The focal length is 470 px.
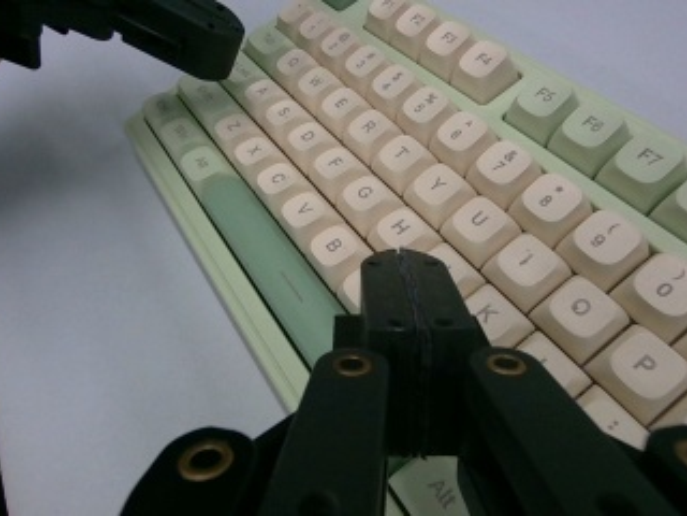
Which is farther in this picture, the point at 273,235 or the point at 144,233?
the point at 144,233

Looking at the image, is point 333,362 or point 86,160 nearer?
point 333,362

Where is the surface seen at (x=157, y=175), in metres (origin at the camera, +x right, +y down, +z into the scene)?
(-0.077, -0.034, 0.196)

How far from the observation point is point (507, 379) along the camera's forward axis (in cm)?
6.4

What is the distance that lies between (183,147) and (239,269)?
0.067 m

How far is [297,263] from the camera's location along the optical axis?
0.149 meters

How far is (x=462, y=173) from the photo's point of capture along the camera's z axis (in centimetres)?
15.2

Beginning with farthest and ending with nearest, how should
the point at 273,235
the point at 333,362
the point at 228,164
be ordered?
the point at 228,164 > the point at 273,235 > the point at 333,362

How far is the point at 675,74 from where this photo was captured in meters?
0.191

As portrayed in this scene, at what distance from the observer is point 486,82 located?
0.533ft

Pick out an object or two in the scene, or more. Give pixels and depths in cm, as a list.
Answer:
- long green space bar [254, 244]: 15.7 cm

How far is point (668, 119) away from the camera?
0.179 meters

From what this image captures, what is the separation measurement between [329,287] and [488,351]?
3.09 inches

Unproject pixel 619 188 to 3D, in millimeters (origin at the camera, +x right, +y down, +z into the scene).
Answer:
(80, -20, 133)

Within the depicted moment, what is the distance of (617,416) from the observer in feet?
0.341

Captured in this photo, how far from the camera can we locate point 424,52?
0.180 metres

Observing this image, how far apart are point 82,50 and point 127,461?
0.276m

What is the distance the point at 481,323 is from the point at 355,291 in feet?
0.121
